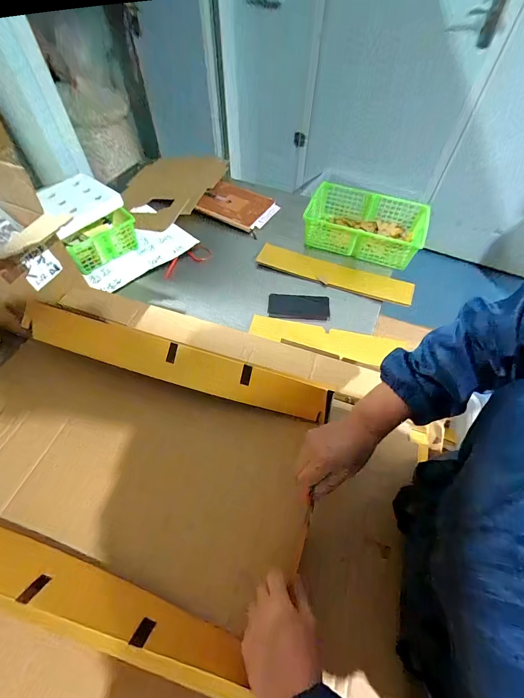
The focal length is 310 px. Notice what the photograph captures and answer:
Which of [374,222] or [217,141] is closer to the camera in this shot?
[374,222]

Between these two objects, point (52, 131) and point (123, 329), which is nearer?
point (123, 329)

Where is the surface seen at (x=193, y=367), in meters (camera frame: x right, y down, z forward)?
(-0.128, 0.034, 0.575)

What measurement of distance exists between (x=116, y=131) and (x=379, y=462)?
230.1 cm

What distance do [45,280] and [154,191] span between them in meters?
0.973

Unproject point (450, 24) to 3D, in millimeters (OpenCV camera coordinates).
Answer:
(666, -1147, 1091)

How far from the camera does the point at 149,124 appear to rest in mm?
2073

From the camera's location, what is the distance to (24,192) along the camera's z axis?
62.4cm

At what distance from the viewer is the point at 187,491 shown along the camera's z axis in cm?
56.5

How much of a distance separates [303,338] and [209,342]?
0.225m

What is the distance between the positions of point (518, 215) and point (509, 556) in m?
1.983

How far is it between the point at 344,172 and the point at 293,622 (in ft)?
6.814

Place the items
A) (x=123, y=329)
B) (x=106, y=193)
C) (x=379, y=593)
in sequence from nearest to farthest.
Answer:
(x=379, y=593)
(x=123, y=329)
(x=106, y=193)

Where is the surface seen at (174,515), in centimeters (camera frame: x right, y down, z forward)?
(-15.4, 29.3, 54.4)

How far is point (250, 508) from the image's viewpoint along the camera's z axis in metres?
0.573

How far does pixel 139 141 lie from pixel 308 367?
234.6 cm

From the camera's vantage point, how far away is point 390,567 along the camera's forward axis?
1.573 feet

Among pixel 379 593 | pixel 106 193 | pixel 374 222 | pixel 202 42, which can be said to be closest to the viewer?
pixel 379 593

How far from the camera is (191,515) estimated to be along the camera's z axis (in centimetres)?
55.1

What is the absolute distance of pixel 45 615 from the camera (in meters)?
0.354

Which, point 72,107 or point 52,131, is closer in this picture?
point 52,131

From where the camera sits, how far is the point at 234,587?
0.501 metres

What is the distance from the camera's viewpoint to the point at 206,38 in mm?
1478
